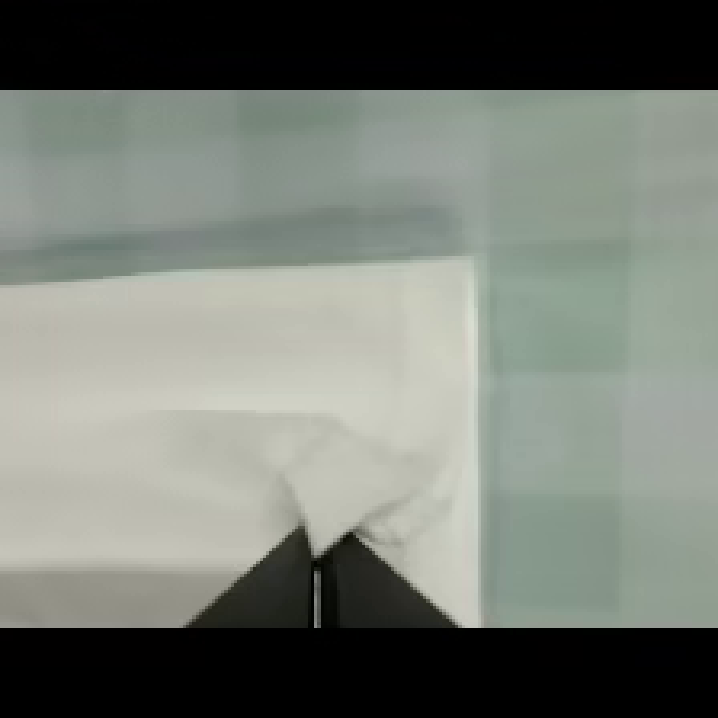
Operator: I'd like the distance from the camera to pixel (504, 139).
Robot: I'd say 218 mm.
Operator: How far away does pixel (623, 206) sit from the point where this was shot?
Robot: Looks like 213 mm.
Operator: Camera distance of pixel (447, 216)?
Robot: Maybe 226 mm.
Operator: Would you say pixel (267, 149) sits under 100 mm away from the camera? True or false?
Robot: false
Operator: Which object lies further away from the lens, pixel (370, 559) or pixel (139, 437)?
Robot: Pixel (139, 437) is farther.
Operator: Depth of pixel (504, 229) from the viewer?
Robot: The depth is 222 mm.
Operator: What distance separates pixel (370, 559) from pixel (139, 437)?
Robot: Looks like 115 mm.
